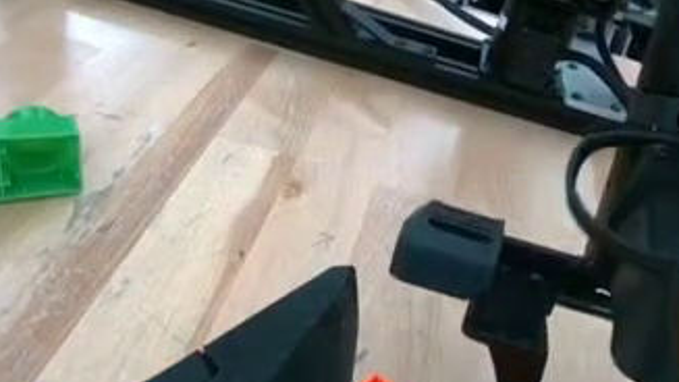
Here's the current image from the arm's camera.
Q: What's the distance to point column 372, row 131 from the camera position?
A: It's about 42.7cm away.
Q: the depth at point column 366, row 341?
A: Around 29.4cm.
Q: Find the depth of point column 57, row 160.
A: Looks like 32.3cm.
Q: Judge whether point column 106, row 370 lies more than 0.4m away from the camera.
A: no
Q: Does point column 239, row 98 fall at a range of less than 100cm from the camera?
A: yes
